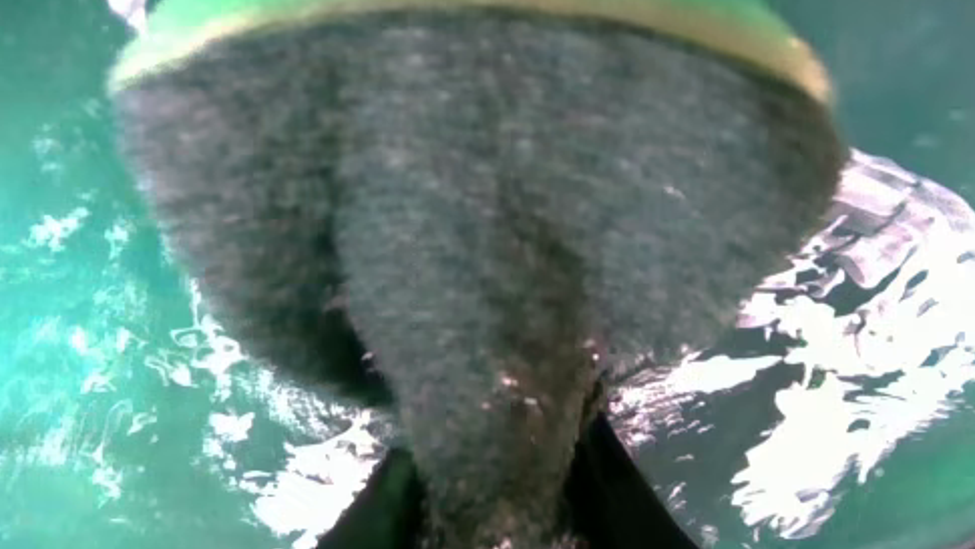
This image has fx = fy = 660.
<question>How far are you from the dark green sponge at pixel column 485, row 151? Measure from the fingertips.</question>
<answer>1.8 inches</answer>
